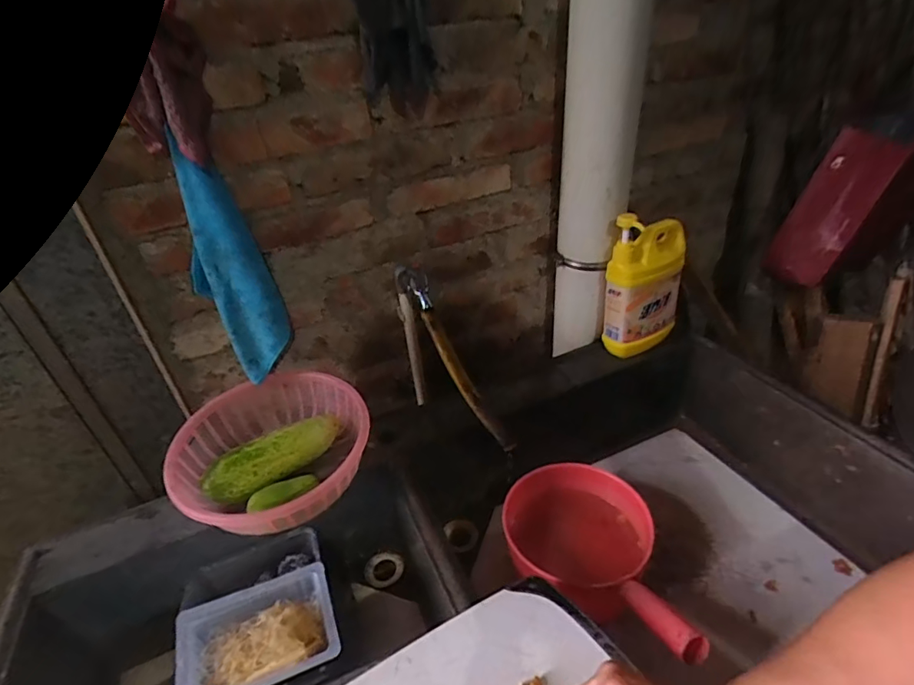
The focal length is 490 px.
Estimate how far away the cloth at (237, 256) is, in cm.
67.0
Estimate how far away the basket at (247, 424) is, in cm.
70.2
